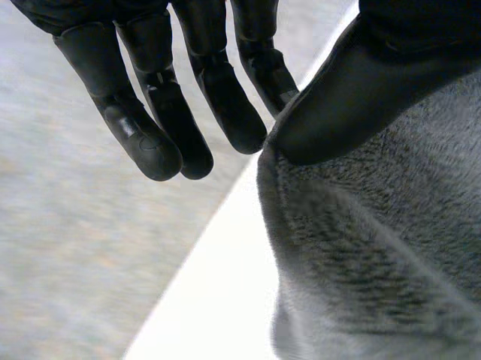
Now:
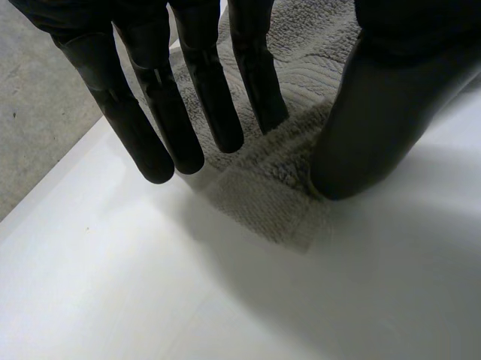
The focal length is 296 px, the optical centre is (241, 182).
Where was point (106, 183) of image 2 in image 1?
[246, 309]
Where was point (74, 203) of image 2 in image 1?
[221, 323]
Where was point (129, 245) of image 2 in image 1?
out of view
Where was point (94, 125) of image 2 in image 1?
[208, 227]
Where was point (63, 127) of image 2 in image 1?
[186, 234]
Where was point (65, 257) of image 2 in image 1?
out of view
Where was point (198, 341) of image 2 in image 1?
out of view
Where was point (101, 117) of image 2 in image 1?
[213, 220]
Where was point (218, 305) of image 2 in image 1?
out of view
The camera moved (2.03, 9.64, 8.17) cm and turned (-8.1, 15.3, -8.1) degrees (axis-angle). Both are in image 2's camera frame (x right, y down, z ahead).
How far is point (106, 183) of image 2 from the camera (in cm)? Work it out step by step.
Match in image 1: (246, 309)
Lens distortion: small
Without the rotation = (246, 309) rotated by (8.1, -15.3, 8.1) degrees = (152, 260)
Disparity in y = 260 - 183 = 77 px
Pixels from centre = 260 - 182 = 78 px
Depth = (focal length · move down - pixels from centre · move ahead) / disparity = (296 · 9.64 - 78 · 8.17) / 77 = (2853.44 - 637.26) / 77 = 2216.18 / 77 = 28.8 cm
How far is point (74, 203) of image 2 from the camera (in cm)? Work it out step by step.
Match in image 1: (221, 323)
Lens distortion: small
Without the rotation = (221, 323) rotated by (8.1, -15.3, 8.1) degrees = (124, 272)
Disparity in y = 272 - 203 = 69 px
Pixels from centre = 272 - 182 = 90 px
Depth = (focal length · move down - pixels from centre · move ahead) / disparity = (296 · 9.64 - 90 · 8.17) / 69 = (2853.44 - 735.3) / 69 = 2118.14 / 69 = 30.7 cm
